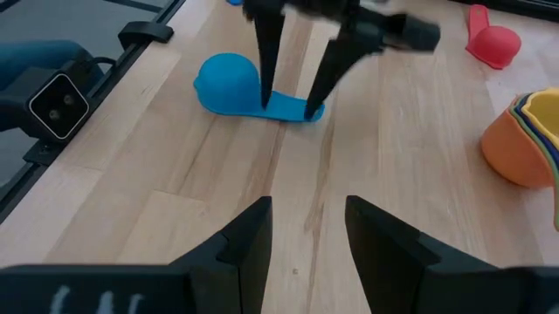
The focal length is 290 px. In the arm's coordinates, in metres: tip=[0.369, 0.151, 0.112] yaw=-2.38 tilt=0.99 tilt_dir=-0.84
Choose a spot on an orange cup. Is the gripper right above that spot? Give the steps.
Orange cup: pixel (516, 143)
Spot straight below the gripper: (287, 279)
Error right in the image ≈ 0.198 m
Error up in the image ≈ 0.105 m
Image right, in the arm's axes = (cos(yaw), sin(yaw)) = (cos(-2.38), sin(-2.38)) = (-0.724, -0.690)
Image up, in the arm's axes = (-sin(yaw), cos(yaw)) = (0.690, -0.724)
Move = error right · image right + error up · image up = 0.198 · (-0.724, -0.690) + 0.105 · (0.690, -0.724) = (-0.071, -0.213) m
New position = tip + move = (0.369, 0.151) + (-0.071, -0.213) = (0.298, -0.062) m
Distance to move = √((-0.071)² + (-0.213)²) = 0.225 m
Lined up (within 0.02 m)? 0.225 ≥ 0.02, so no
